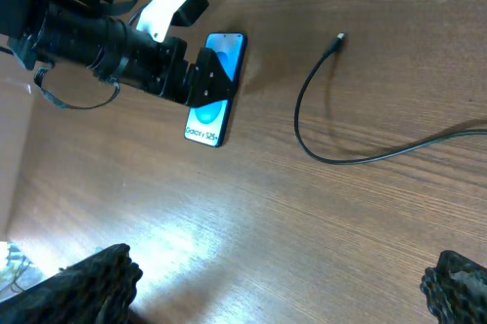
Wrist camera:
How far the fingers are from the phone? 37.2 cm.
